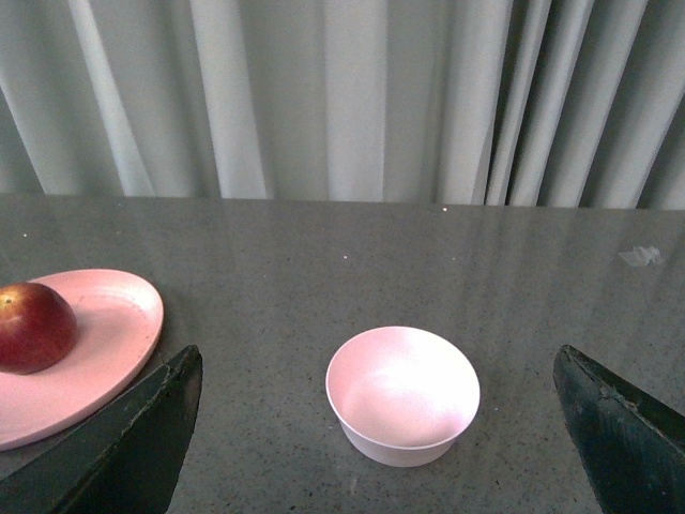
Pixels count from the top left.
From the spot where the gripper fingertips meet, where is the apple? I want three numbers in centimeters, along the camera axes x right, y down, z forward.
-29.5, 4.3, 29.8
